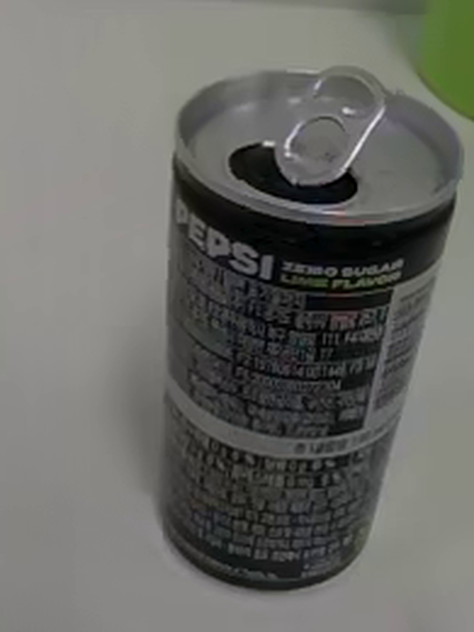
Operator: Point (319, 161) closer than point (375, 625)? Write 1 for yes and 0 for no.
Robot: 1
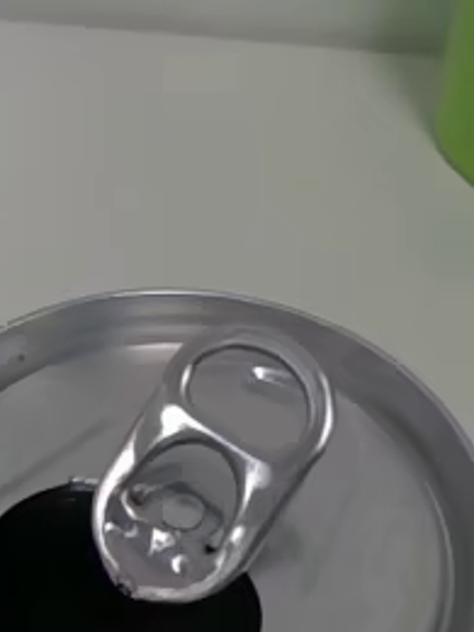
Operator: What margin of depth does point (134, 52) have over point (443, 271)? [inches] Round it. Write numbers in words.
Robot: Four inches.
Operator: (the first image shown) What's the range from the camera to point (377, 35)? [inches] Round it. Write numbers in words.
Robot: Nineteen inches.
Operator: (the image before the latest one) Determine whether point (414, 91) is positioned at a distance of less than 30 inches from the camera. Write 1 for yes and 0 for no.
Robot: 1
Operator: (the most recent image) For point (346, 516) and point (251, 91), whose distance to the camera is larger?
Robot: Point (251, 91).
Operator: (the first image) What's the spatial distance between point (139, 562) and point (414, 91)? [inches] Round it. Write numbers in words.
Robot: Twelve inches.
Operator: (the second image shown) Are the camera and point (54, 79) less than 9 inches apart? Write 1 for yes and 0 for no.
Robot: 0
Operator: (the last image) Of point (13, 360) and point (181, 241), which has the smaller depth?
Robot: Point (13, 360).
